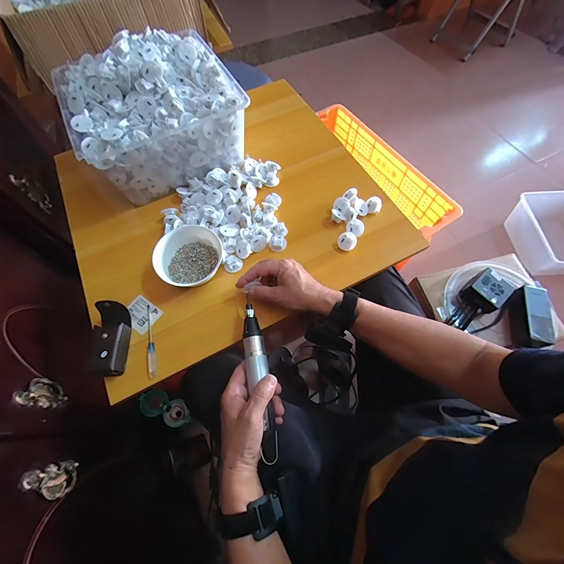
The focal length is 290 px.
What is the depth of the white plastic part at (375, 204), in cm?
56.5
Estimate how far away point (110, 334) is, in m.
0.429
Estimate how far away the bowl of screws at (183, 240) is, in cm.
51.1
